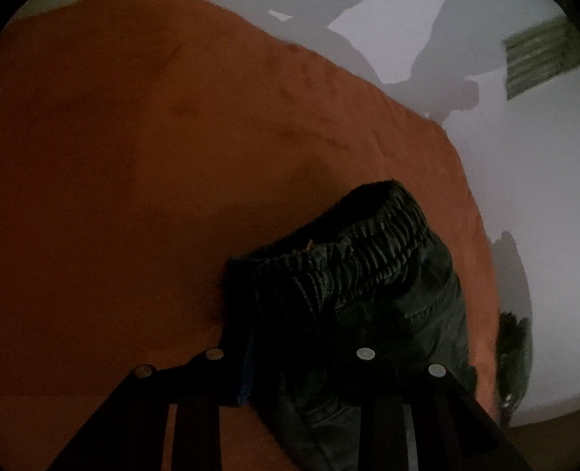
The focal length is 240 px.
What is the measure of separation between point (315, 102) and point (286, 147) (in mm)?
108

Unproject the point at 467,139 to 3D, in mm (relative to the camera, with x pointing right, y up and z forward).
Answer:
(652, 358, 665)

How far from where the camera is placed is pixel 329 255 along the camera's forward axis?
0.413 ft

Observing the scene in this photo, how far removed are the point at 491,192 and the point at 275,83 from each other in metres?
0.90

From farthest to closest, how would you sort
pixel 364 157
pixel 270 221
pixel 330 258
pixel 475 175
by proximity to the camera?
pixel 475 175 > pixel 364 157 > pixel 270 221 > pixel 330 258

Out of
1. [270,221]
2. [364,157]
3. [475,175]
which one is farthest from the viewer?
[475,175]

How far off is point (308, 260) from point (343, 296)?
1.21 inches

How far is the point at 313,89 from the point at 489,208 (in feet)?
2.78

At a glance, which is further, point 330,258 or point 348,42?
point 348,42

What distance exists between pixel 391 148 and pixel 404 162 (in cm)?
4.0

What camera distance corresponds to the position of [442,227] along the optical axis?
1.339 feet

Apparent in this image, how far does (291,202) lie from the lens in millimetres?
201

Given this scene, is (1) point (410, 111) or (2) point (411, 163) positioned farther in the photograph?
(1) point (410, 111)

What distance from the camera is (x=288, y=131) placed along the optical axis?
0.745 feet

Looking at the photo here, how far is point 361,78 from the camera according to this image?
42.5cm

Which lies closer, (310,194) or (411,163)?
(310,194)

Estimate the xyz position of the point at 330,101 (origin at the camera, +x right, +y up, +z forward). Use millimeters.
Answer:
(56, 187, 299)

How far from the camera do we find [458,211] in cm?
51.5

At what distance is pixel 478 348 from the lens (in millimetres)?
431

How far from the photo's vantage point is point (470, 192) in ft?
2.34

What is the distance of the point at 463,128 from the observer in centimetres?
64.6

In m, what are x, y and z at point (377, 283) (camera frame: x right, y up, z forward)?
(0.051, -0.028, 0.134)
